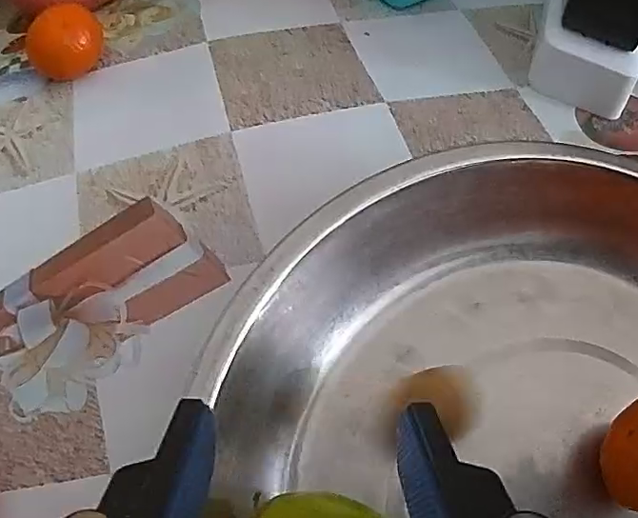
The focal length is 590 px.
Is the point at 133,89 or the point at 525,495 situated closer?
the point at 525,495

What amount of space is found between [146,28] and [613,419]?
0.879 ft

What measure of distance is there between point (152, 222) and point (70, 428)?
8.1 cm

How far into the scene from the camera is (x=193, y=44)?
0.26m

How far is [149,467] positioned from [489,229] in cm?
14.5

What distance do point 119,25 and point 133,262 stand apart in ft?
0.47

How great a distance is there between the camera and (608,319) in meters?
0.19

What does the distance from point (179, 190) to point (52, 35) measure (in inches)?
3.83

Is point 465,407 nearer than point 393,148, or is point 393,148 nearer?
point 465,407

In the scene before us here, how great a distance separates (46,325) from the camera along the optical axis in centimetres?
19.0

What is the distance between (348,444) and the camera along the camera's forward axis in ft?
0.56

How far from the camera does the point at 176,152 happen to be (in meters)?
0.23

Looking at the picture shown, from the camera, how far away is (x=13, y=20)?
0.28 metres

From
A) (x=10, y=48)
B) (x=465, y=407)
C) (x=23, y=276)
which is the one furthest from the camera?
(x=10, y=48)

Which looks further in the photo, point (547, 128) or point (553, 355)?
point (547, 128)

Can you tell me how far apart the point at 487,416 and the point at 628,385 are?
55 millimetres

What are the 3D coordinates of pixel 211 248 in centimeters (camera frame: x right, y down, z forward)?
(-3.8, -0.4, 20.6)

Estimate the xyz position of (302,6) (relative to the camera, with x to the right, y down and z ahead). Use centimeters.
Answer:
(-0.8, -12.8, 27.7)

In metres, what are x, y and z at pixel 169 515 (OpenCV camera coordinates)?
(-0.023, 0.040, 0.083)

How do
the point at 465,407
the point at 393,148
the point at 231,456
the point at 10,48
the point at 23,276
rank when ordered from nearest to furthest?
1. the point at 231,456
2. the point at 465,407
3. the point at 23,276
4. the point at 393,148
5. the point at 10,48

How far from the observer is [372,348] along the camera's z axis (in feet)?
0.61

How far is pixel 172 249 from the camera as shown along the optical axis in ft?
0.67

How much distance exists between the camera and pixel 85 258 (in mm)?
204
